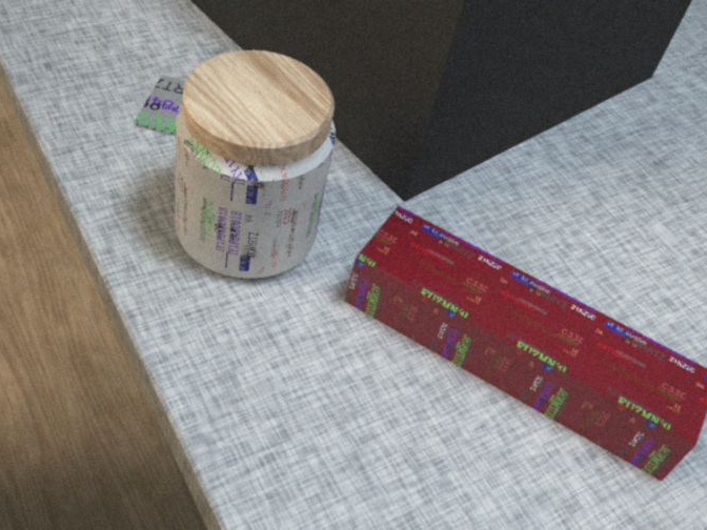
Input: What is the depth value of pixel (622,332)?
A: 20.1 centimeters B: 9.3 centimeters C: 43.6 centimeters
Output: C
Input: What is the depth value of pixel (532,107)?
A: 35.6 centimeters B: 22.7 centimeters C: 55.7 centimeters D: 87.3 centimeters
Output: C
Input: What is the depth value of the jar at (251,162)?
A: 40.2 centimeters B: 26.4 centimeters C: 17.4 centimeters D: 11.4 centimeters
Output: A
Input: What is the depth value of pixel (678,342)?
A: 49.0 centimeters B: 23.9 centimeters C: 100.5 centimeters
Output: A
